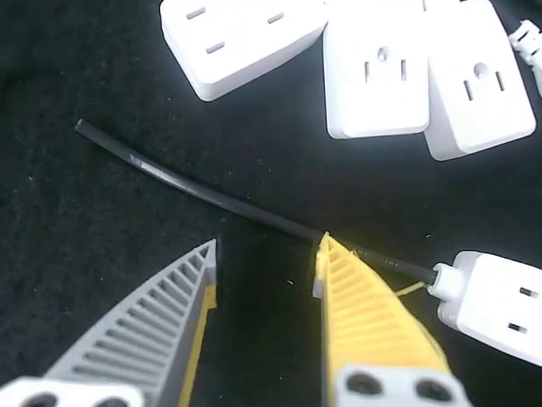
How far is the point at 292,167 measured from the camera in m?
0.15

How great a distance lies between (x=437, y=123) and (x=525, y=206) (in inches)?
1.94

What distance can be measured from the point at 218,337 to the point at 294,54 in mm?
99

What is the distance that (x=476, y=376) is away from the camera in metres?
0.15

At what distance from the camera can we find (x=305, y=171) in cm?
14.6

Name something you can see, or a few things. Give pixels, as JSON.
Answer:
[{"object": "short black cord", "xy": [201, 191]}]

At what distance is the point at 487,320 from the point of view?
0.438ft

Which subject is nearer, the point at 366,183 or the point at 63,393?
the point at 63,393

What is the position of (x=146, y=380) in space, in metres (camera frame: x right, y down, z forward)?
(-0.023, 0.033, 0.077)

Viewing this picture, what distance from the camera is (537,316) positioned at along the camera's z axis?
13.1 centimetres

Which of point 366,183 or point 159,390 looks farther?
point 366,183

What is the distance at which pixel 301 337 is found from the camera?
5.67 inches

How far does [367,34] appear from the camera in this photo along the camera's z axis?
0.416ft

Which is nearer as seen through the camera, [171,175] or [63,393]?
[63,393]

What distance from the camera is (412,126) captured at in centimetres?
13.1

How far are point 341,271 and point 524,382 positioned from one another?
0.09 meters

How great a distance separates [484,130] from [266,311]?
9.2 cm

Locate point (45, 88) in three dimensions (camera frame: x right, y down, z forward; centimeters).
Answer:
(-7.6, -3.9, 13.8)
